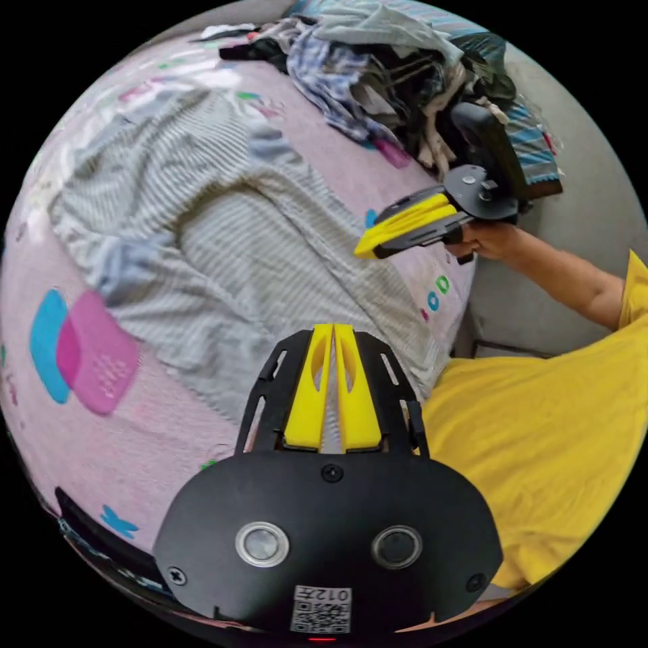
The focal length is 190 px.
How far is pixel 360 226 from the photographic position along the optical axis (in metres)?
0.383

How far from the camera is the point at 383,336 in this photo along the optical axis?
38.2cm

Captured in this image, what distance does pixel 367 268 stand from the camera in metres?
0.355

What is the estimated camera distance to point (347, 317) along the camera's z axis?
1.146 ft

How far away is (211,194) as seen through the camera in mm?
223
